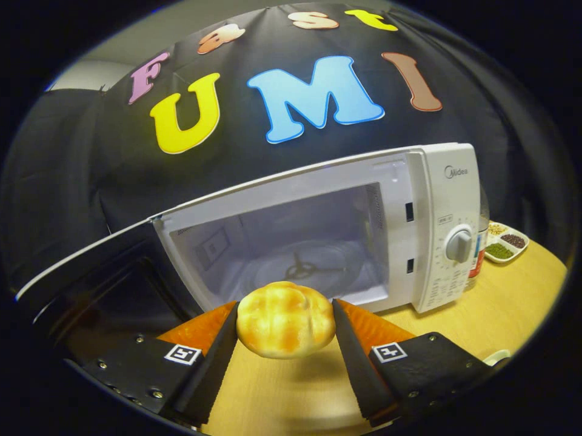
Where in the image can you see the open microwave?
(317, 230)

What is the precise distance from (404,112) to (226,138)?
0.525 m

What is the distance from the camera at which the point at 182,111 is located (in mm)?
496

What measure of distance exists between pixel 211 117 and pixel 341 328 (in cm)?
64.2

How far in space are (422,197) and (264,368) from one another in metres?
0.300

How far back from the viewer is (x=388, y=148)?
46.5 centimetres

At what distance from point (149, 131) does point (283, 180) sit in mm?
690

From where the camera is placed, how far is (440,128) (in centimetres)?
42.2

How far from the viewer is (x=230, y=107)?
483mm

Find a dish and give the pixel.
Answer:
[507, 242]

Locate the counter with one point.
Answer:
(501, 308)

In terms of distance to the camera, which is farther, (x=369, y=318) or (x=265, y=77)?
(x=265, y=77)

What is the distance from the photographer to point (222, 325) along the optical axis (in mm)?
99

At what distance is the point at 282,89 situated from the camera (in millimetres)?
451

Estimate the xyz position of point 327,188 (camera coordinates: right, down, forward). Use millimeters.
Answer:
(34, -31, 181)

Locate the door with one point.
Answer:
[93, 272]

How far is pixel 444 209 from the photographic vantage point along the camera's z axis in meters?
0.153

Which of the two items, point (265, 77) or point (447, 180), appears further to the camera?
point (265, 77)

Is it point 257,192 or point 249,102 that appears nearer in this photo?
point 257,192

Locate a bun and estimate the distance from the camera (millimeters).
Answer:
(285,327), 103 millimeters

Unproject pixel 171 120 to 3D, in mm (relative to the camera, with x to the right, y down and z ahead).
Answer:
(-401, -384, 505)

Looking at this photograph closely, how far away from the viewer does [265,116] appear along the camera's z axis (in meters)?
0.481
